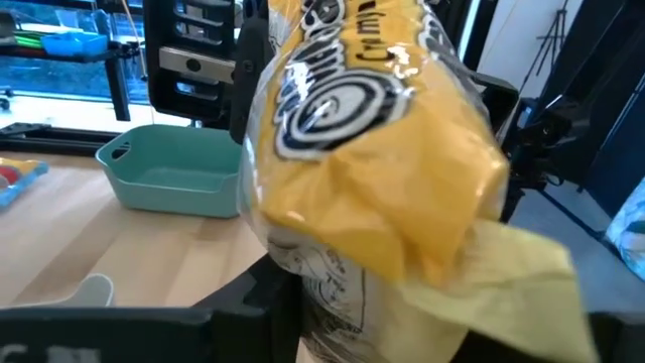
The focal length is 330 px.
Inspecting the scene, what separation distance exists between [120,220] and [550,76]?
125.38 inches

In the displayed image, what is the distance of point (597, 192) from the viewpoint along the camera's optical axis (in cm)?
228.7

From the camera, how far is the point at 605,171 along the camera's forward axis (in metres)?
2.241

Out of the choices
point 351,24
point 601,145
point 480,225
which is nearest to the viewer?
point 480,225

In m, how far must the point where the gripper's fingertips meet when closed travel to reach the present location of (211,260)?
0.325

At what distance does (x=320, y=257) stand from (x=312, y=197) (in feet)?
0.039

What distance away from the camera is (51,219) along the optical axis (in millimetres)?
420

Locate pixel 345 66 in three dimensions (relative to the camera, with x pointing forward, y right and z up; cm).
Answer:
(7.6, 0.5, 2.8)

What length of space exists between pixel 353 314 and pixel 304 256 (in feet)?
0.053

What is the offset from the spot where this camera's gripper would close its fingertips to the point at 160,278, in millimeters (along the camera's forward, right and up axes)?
(248, -192, -84)

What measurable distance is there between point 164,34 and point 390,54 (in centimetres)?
12.7

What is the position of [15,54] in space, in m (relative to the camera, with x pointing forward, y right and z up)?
(1.506, -1.440, 0.606)

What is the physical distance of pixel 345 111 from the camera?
6.8 centimetres

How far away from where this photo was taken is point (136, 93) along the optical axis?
221.4 centimetres

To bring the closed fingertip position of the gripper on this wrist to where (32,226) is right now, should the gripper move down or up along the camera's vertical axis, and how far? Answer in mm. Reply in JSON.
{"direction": "down", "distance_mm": 32}

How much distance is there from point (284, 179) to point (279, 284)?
0.022m

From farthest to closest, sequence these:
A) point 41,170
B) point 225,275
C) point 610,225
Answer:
point 610,225 > point 41,170 > point 225,275

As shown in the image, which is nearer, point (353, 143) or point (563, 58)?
point (353, 143)

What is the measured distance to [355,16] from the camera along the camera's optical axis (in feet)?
0.280

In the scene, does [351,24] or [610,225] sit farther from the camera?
[610,225]

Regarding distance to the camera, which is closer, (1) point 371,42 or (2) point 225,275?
(1) point 371,42

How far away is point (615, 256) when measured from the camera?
1.840m

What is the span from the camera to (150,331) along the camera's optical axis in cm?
3.5

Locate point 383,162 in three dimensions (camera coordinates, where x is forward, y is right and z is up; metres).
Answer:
(0.061, 0.011, 0.004)

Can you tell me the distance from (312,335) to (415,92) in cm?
6.4

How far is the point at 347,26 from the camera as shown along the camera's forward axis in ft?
0.275

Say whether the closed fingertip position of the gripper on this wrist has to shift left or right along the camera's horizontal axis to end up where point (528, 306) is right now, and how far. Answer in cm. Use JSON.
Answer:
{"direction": "right", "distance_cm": 2.2}
